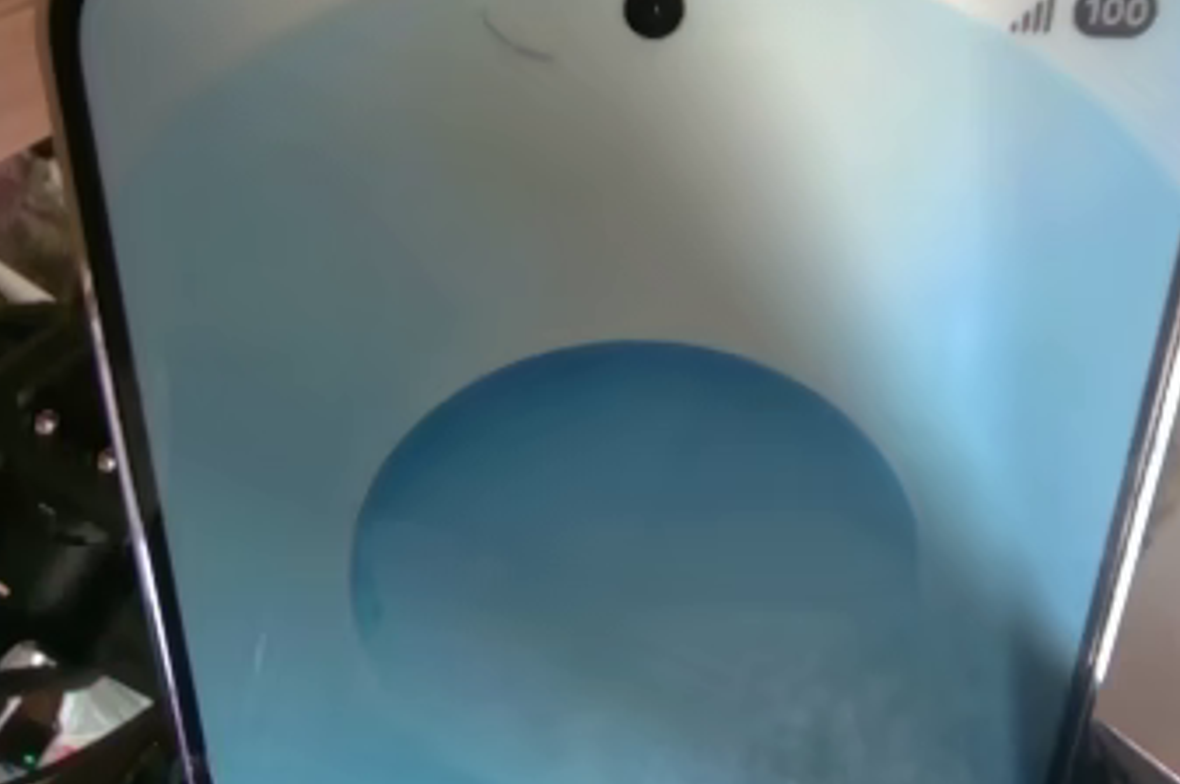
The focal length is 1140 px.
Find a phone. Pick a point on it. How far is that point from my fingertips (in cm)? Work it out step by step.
Where the fingertips would meet: at (613, 773), depth ≈ 9.5 cm
Phone: at (649, 225), depth ≈ 7.1 cm
Forward = object depth − fingertip depth = 7.1 − 9.5 = -2.4 cm
Right of the fingertips ≈ 0.2 cm
Down from the fingertips ≈ -4.3 cm
Straight-line distance = √(forward² + right² + down²) = √((-2.4)² + 0.2² + (-4.3)²) = 4.9 cm
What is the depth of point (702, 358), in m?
0.074
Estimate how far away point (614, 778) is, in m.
0.088
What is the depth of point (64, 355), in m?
0.341
